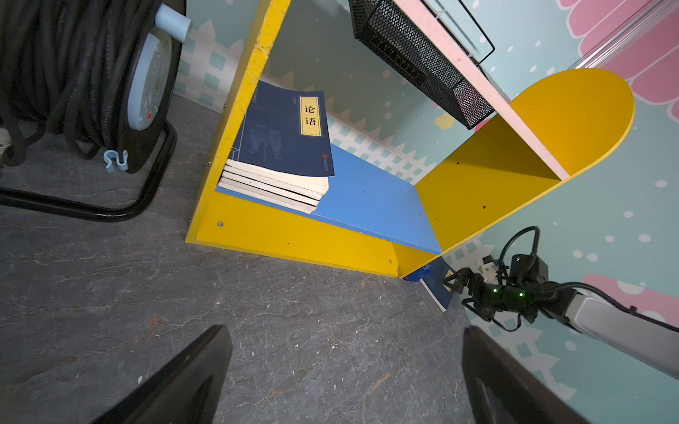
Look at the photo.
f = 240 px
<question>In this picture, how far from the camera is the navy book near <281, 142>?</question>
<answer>Along the camera's viewing axis, the navy book near <281, 142> is 323 millimeters out.</answer>
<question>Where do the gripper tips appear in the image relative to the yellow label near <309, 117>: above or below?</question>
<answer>The gripper tips appear below the yellow label near <309, 117> in the image.</answer>
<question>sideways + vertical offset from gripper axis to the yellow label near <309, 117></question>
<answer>The alignment correction needed for the yellow label near <309, 117> in gripper coordinates is 52 millimeters left and 36 millimeters up.</answer>
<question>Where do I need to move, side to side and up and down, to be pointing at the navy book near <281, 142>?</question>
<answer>Lining up the fingers on the navy book near <281, 142> means moving them 83 millimeters left and 15 millimeters up.</answer>
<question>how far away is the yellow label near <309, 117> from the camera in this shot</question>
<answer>From the lens, the yellow label near <309, 117> is about 373 millimeters away.</answer>
